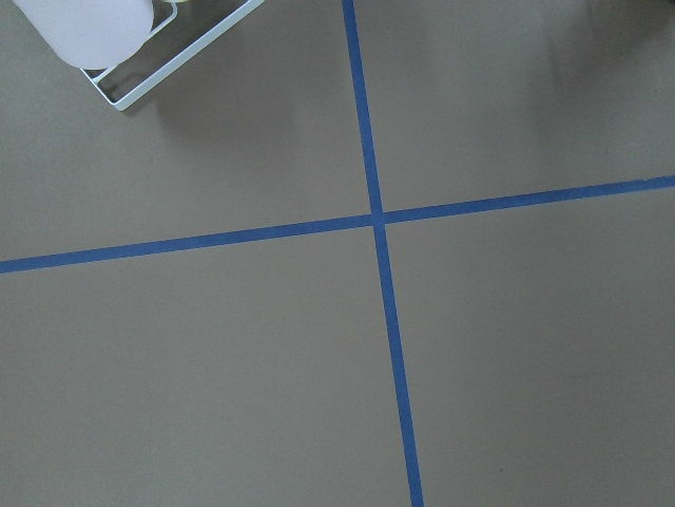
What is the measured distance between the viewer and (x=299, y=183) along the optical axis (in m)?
0.418

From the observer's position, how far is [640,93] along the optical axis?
42.8cm

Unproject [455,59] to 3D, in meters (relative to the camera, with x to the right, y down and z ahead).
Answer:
(0.102, -0.171, 0.427)

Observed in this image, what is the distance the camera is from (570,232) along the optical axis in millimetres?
419

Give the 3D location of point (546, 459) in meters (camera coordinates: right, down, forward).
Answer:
(0.174, 0.169, 0.408)

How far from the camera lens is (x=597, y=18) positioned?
0.431 meters

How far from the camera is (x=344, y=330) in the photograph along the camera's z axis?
41.1cm

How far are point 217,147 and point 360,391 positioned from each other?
238 mm

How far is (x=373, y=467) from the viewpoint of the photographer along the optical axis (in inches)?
15.92

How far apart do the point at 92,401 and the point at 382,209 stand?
0.289 m

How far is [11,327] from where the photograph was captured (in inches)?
15.98

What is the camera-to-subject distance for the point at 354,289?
0.413 meters

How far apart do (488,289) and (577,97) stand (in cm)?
18.5

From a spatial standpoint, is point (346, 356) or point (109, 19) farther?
point (346, 356)

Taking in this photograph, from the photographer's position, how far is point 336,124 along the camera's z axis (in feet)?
1.382

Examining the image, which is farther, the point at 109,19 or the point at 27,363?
the point at 27,363

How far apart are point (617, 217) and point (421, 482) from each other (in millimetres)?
279

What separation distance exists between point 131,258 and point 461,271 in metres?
0.278

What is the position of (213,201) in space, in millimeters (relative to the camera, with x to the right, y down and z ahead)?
(-105, -47, 415)

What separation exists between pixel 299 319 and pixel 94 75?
26.9 cm
